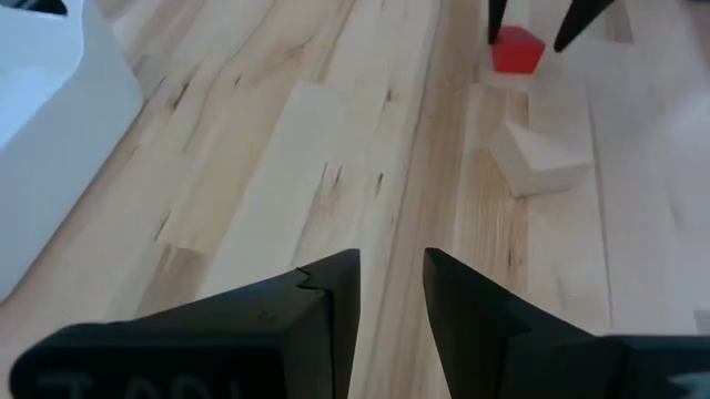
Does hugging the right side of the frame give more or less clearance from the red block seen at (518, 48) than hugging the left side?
Less
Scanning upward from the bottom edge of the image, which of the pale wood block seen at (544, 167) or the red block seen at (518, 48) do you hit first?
The pale wood block
